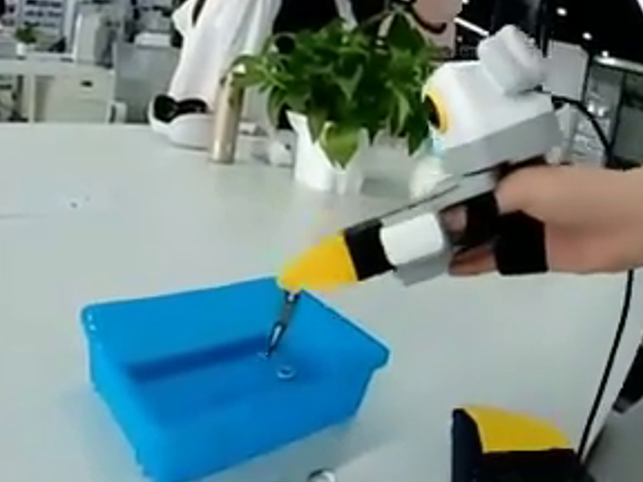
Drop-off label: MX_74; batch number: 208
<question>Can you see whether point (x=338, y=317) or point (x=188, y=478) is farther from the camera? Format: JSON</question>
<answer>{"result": "point (x=338, y=317)"}</answer>
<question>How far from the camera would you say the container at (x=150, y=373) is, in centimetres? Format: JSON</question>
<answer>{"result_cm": 30.6}</answer>
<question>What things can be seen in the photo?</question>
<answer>A blue bin, small shiny parts, a white and yellow hand-held tool, a person's hand, a leafy plant in a white pot and a white table.</answer>
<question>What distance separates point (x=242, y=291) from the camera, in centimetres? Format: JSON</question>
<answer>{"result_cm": 35.5}</answer>
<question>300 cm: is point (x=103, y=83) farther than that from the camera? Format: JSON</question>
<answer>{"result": false}</answer>
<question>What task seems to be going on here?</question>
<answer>A hand-held tool with a yellow tip is being used to pick up or put down a small shiny part in a bin.</answer>
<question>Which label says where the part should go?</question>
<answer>MX_74</answer>
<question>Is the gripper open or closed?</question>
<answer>It looks closed or nearly closed</answer>
